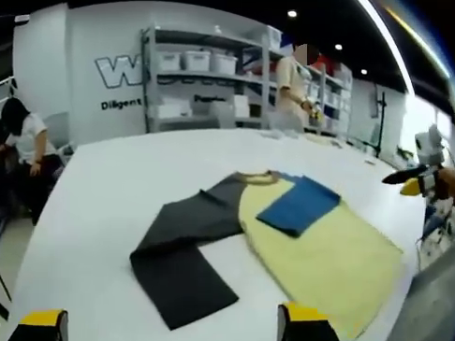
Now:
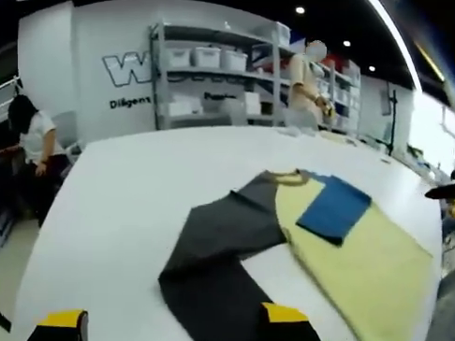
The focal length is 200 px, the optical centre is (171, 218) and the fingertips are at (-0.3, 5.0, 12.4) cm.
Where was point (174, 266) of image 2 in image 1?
[141, 249]
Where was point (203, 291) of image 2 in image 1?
[164, 269]
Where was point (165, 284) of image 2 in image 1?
[135, 263]
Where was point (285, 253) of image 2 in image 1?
[240, 242]
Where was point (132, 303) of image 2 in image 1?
[108, 278]
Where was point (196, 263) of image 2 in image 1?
[159, 247]
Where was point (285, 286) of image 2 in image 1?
[237, 269]
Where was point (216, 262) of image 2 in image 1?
[177, 247]
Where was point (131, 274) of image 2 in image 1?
[109, 257]
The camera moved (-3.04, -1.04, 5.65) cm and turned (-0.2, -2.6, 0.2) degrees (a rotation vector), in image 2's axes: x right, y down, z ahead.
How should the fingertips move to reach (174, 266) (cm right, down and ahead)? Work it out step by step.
Match in image 1: (141, 249)
Lens distortion: small
With the camera's turn undone = (141, 249) rotated by (0.2, 2.6, -0.2) degrees = (150, 248)
Parallax in x = 150 - 174 = -24 px
Pixels from centre = 150 - 171 = -21 px
Depth = (focal length * move right - pixels from centre * move ahead) / parallax = (200 * (-3.04) - (-21) * 5.65) / (-24) = (-608 - (-118.65)) / (-24) = -489.35 / (-24) = 20.4 cm
Right of the camera = (x - centre x) * depth / focal length = (174 - 171) * 20.4 / 200 = 0.3 cm
Down from the camera = (y - centre y) * depth / focal length = (266 - 218) * 20.4 / 200 = 4.9 cm
Offset = (right, down, depth) - fingertips = (0.3, 4.9, 20.4) - (-0.3, 5.0, 12.4) = (0.6, -0.1, 8.0) cm
Between the fingers? no
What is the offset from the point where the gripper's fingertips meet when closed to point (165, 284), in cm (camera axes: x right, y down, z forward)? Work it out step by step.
Match in image 1: (135, 263)
Lens distortion: small
With the camera's turn undone = (135, 263) rotated by (0.2, 2.6, -0.2) degrees = (144, 262)
Parallax in y = 262 - 284 = -22 px
Pixels from centre = 262 - 218 = 44 px
Depth = (focal length * move down - pixels from centre * move ahead) / parallax = (200 * (-1.04) - 44 * 5.65) / (-22) = (-208 - 248.6) / (-22) = -456.6 / (-22) = 20.8 cm
Right of the camera: about -0.7 cm
Down from the camera: about 7.2 cm
Offset = (right, down, depth) - fingertips = (-0.7, 7.2, 20.8) - (-0.3, 5.0, 12.4) = (-0.4, 2.2, 8.4) cm
Between the fingers? no
